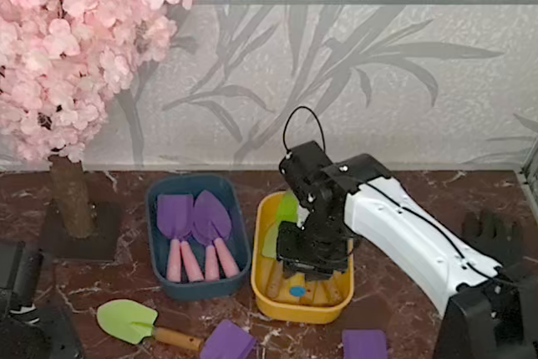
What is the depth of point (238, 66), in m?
1.102
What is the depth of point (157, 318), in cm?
101.3
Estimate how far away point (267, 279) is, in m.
1.048
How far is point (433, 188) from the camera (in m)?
1.207
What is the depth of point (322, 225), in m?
0.799
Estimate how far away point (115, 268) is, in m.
1.084
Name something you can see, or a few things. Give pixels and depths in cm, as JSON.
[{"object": "purple pointed shovel pink handle", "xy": [211, 218], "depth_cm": 113.5}, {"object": "purple pointed shovel", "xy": [206, 213], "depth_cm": 113.5}, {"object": "purple square shovel", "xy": [195, 272], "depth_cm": 104.1}, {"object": "purple shovel pink handle", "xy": [173, 213], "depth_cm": 113.2}, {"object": "purple square shovel pink handle", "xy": [227, 351], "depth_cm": 97.1}, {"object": "dark teal storage box", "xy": [228, 189], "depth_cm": 111.6}]
